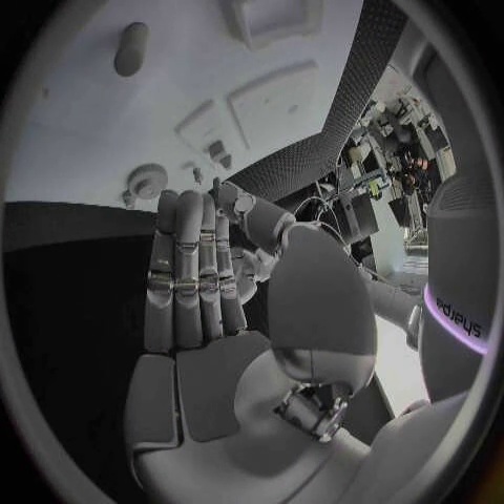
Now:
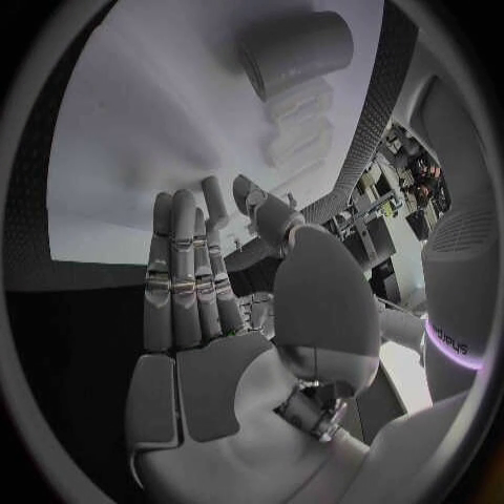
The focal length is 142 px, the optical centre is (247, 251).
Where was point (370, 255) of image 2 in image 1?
[352, 230]
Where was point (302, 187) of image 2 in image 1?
[285, 131]
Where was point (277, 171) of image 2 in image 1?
[259, 104]
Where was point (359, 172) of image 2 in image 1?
[345, 134]
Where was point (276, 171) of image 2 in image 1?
[258, 104]
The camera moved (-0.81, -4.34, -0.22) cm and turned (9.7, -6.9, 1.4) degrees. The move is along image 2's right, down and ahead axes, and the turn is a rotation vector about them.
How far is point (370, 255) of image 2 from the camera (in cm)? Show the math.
Same point in image 1: (352, 230)
Lens distortion: too large to triangulate
Depth ~ 94.4 cm
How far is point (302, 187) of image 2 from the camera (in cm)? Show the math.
Same point in image 1: (285, 131)
Lens distortion: too large to triangulate
Depth ~ 22.8 cm
